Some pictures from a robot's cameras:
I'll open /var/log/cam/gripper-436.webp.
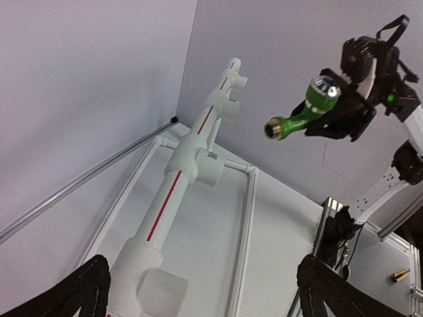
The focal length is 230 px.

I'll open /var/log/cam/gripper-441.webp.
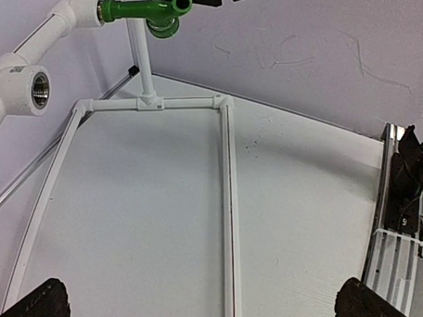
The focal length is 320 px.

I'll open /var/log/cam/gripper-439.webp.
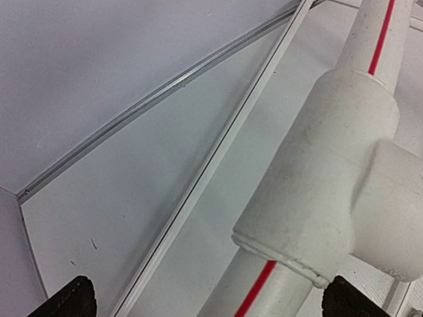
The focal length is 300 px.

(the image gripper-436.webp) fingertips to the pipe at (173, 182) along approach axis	0.121 m
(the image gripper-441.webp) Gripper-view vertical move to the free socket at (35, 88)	Up
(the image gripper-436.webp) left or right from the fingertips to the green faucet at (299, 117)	Right
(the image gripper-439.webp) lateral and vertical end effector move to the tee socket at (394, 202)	0.047 m right, then 0.045 m up
